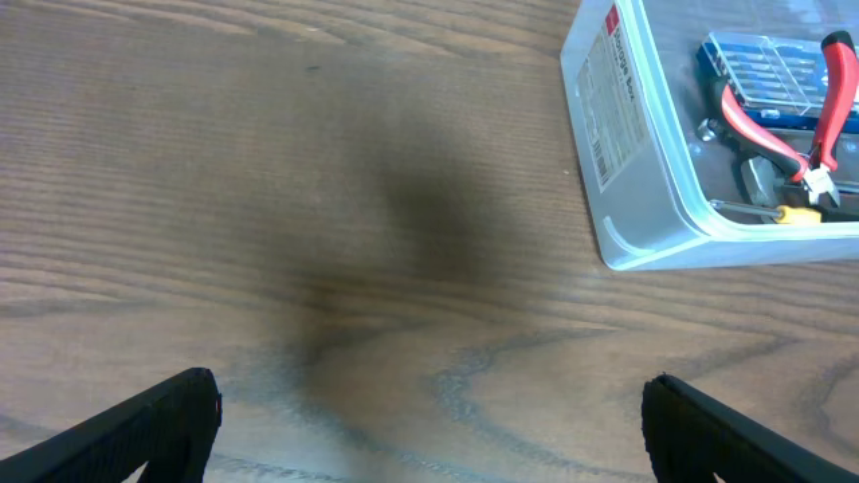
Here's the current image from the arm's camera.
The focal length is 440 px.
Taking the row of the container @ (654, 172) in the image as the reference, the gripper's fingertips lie below it.
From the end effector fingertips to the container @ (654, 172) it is 5.8 inches.
